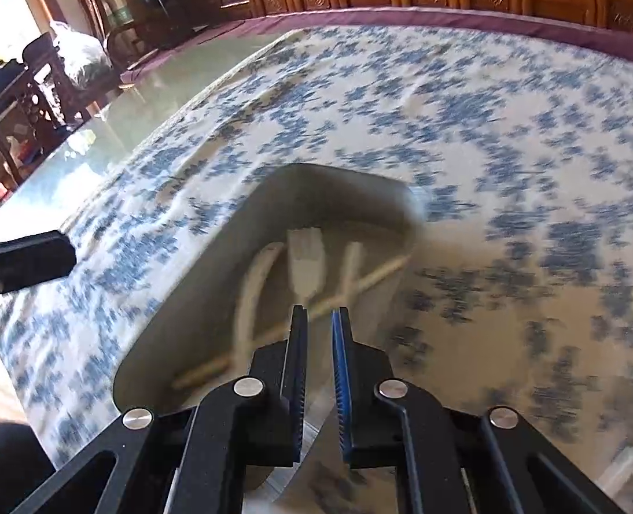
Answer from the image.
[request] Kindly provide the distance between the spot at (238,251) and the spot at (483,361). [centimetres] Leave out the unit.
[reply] 18.0
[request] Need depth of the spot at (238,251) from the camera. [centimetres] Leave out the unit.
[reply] 25.3
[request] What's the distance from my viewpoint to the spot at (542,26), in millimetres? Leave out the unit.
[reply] 728
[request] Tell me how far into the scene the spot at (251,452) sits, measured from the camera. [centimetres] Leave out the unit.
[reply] 7.1
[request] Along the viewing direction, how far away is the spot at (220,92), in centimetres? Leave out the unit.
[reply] 53.2
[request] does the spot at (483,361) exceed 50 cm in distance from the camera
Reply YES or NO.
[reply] NO
